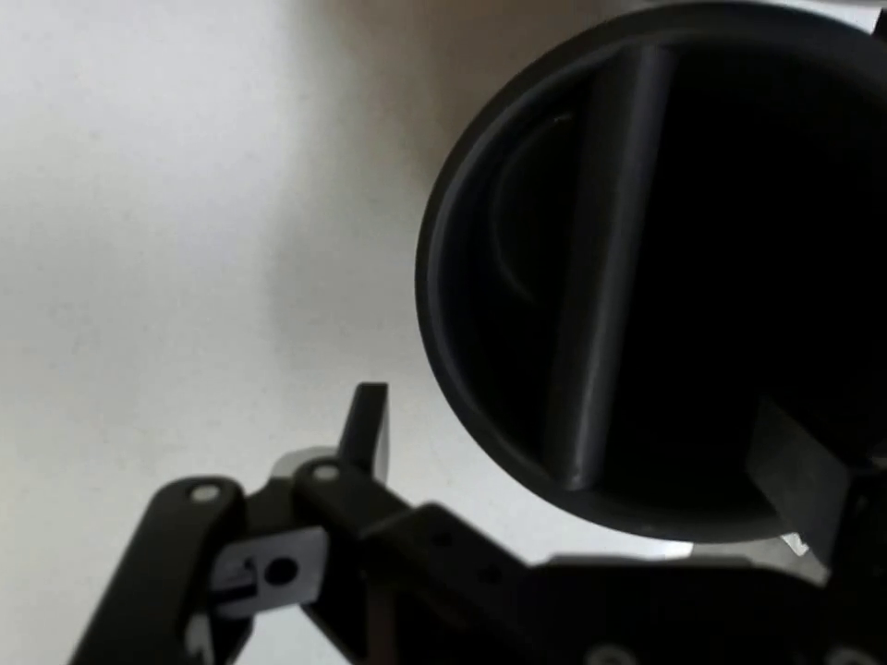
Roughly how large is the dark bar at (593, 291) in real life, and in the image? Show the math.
True span ≈ 14.9 cm
Edge pixels: (559, 484), (638, 48)
Span in pixels = √((638 - 559)² + (484 - 48)²) = 443 px
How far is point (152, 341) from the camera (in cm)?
39.1
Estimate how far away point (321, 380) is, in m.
0.40
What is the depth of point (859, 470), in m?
0.13
